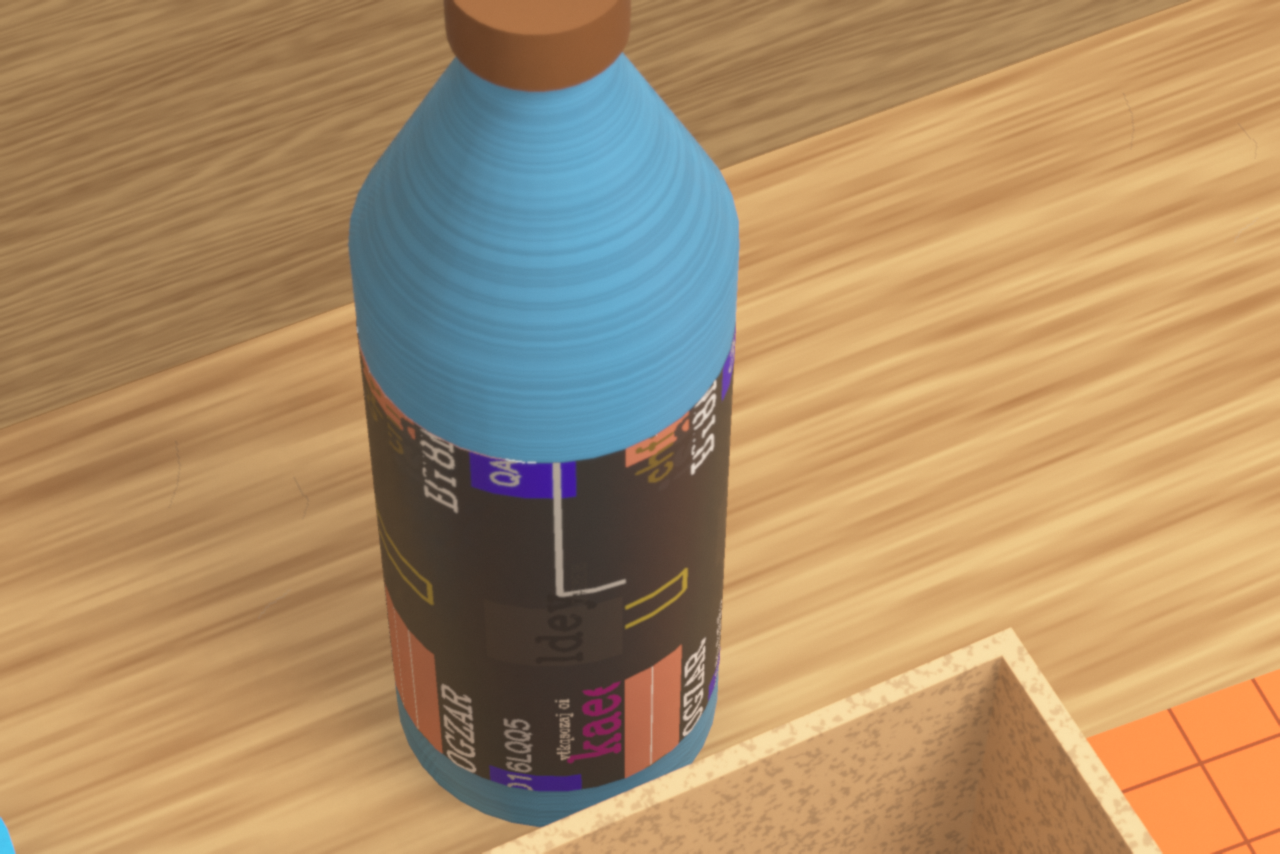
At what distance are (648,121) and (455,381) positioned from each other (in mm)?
55

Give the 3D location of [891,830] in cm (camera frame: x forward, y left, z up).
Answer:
(56.3, -4.5, -7.2)

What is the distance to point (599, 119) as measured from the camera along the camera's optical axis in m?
0.509

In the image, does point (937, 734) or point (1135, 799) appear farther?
point (1135, 799)

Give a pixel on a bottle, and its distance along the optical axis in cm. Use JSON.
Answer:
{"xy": [548, 412], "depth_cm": 53.3}

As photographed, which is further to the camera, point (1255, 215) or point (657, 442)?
point (1255, 215)

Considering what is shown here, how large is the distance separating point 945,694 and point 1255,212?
0.255 meters

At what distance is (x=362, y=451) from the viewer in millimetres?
705

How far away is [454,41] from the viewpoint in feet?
1.637

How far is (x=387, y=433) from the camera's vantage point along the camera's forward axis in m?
0.563

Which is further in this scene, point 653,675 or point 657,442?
point 653,675

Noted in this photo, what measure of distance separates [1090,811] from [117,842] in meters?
0.222

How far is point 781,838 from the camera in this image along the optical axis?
54.5cm

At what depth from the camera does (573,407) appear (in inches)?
20.98

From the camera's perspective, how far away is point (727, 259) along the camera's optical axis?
21.30 inches

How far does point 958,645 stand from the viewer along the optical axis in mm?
675

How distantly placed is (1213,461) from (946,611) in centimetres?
7.4

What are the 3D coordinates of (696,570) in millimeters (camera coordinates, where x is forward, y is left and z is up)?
(597, -11, -27)
